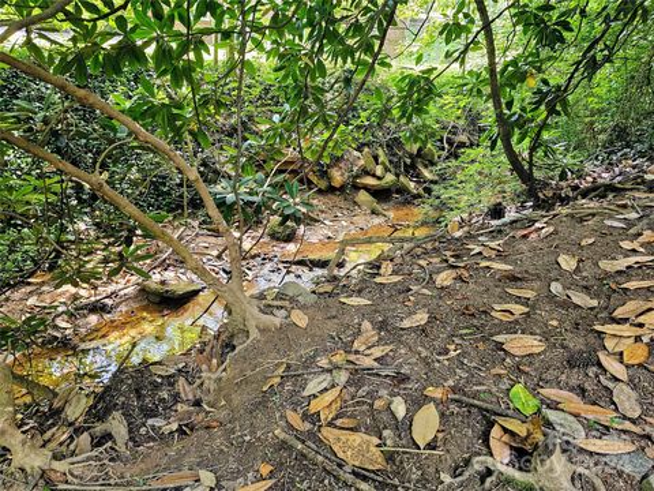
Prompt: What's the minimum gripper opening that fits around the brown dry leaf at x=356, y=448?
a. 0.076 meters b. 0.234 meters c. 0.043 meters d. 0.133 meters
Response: a. 0.076 meters

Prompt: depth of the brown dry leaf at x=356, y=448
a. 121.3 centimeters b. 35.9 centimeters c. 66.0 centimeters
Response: a. 121.3 centimeters

